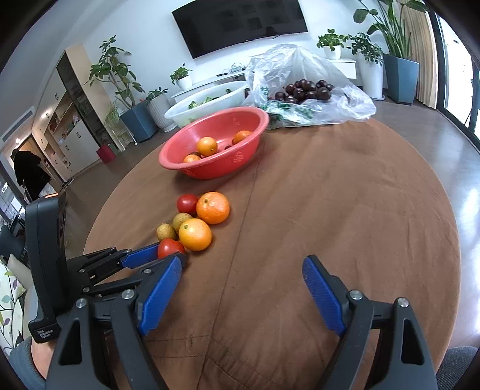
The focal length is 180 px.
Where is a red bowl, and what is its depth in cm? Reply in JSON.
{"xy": [222, 125], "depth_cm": 35.3}
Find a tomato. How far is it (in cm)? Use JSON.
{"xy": [169, 247], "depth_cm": 18.9}
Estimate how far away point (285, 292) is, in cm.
14.7
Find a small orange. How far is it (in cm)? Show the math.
Location: (212, 206)
Endpoints: (196, 208), (229, 208)
Apparent span = 229 − 196 = 33 px
True span ≈ 3.9 cm
Depth = focal length × true span / apparent span = 180 × 3.9 / 33 = 21.3 cm
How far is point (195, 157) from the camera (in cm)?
29.1
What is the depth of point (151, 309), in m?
0.067
